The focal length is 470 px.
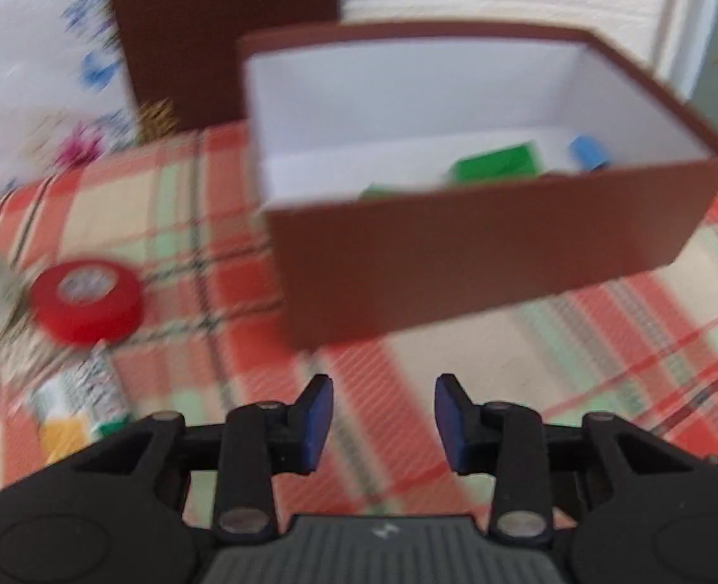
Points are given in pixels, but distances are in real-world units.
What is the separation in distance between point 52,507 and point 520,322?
24.8 centimetres

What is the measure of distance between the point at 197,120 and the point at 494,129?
0.896 ft

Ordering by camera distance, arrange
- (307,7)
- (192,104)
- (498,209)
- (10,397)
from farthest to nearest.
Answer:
(192,104)
(307,7)
(10,397)
(498,209)

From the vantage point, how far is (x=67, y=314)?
224mm

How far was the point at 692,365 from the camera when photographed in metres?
0.234

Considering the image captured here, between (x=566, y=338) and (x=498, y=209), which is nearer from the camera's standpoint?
(x=498, y=209)

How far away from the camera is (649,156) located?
0.288 meters

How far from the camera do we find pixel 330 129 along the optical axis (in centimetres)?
34.4

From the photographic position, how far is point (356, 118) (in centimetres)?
34.1

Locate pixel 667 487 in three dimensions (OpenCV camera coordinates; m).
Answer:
(0.049, 0.032, 0.059)

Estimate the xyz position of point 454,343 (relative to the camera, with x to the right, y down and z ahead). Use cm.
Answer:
(5.2, 2.8, 25.1)

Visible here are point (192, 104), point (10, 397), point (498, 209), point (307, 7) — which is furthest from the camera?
point (192, 104)

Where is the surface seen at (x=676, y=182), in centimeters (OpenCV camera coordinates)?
(17.2, -5.8, 20.8)

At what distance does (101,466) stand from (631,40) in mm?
711

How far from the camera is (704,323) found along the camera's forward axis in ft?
0.836

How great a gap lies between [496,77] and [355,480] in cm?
30.9

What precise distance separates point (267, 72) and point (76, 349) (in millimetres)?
215

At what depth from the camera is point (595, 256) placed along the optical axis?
0.812ft

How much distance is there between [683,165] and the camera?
0.197 metres

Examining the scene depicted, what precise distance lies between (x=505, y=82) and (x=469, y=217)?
0.714 ft

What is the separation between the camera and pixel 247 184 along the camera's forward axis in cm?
33.9

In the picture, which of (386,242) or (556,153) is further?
(556,153)

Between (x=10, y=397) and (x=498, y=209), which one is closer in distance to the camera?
(x=498, y=209)
